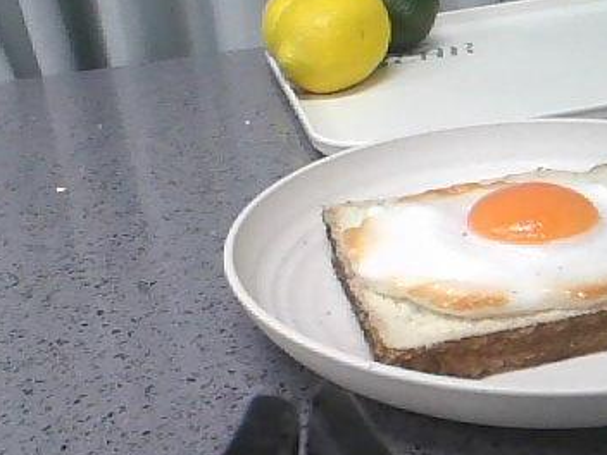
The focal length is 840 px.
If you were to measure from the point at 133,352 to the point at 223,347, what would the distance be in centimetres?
3.1

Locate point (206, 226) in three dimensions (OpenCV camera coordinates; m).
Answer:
(-0.043, 0.000, 0.374)

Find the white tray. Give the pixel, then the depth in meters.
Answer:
(571, 49), 0.560 meters

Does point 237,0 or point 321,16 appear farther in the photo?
point 237,0

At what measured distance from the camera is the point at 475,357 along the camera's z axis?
24.0cm

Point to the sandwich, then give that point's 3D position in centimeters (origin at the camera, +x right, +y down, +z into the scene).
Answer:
[545,261], at (7.4, 1.0, 25.9)

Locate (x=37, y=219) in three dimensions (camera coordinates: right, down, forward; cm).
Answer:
(-12.8, -0.4, 40.6)

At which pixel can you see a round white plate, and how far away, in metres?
(295, 281), 0.306 metres

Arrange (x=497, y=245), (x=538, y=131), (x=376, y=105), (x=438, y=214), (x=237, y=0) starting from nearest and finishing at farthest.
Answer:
(x=497, y=245) < (x=438, y=214) < (x=538, y=131) < (x=376, y=105) < (x=237, y=0)

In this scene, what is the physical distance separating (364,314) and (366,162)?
118 mm

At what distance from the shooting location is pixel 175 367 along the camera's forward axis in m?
0.272

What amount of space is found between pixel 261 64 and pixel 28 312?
361 mm

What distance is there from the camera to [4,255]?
0.370 meters

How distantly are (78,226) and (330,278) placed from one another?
0.140 metres

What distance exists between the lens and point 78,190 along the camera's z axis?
437 millimetres

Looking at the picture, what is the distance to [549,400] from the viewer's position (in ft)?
0.643

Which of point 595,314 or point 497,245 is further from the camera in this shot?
point 497,245

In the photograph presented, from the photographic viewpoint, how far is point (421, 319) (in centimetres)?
24.6

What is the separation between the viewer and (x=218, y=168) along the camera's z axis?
0.441 m

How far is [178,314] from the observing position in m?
0.304
